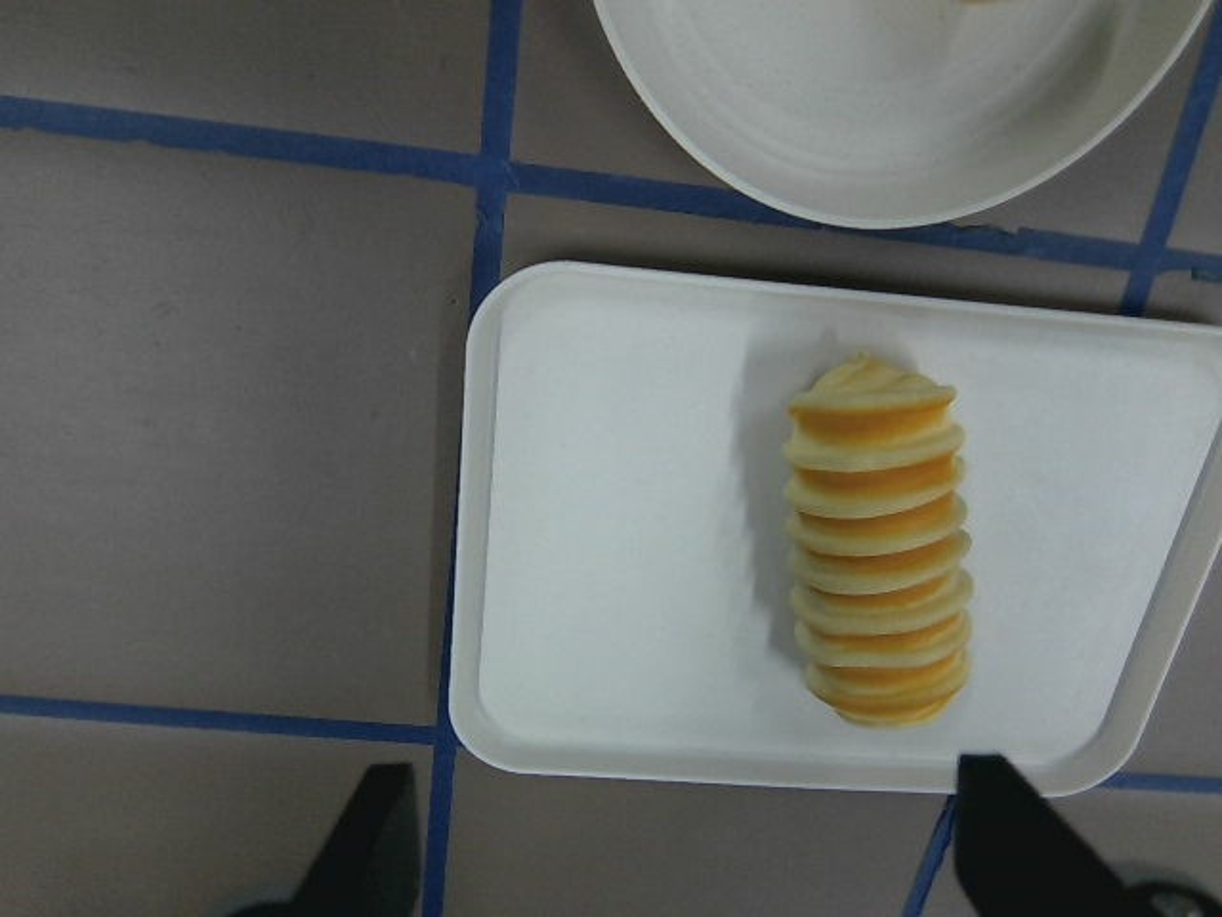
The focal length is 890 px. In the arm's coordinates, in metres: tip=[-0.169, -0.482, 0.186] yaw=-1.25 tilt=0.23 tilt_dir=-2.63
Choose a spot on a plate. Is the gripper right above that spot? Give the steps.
Plate: at (625, 648)
Spot straight below the gripper: (622, 444)
Gap right in the picture ≈ -0.001 m
Gap up in the picture ≈ -0.092 m
Picture right, in the arm's axes = (cos(yaw), sin(yaw)) = (cos(-1.25), sin(-1.25)) = (0.315, -0.949)
Picture up, in the arm's axes = (-sin(yaw), cos(yaw)) = (0.949, 0.315)
Move = gap right × picture right + gap up × picture up = -0.001 × (0.315, -0.949) + (-0.092) × (0.949, 0.315) = (-0.088, -0.028) m
Target = tip + move = (-0.169, -0.482) + (-0.088, -0.028) = (-0.257, -0.510) m
Length of the move = √((-0.088)² + (-0.028)²) = 0.092 m
Lined up (within 0.02 m)? 0.092 ≥ 0.02, so no
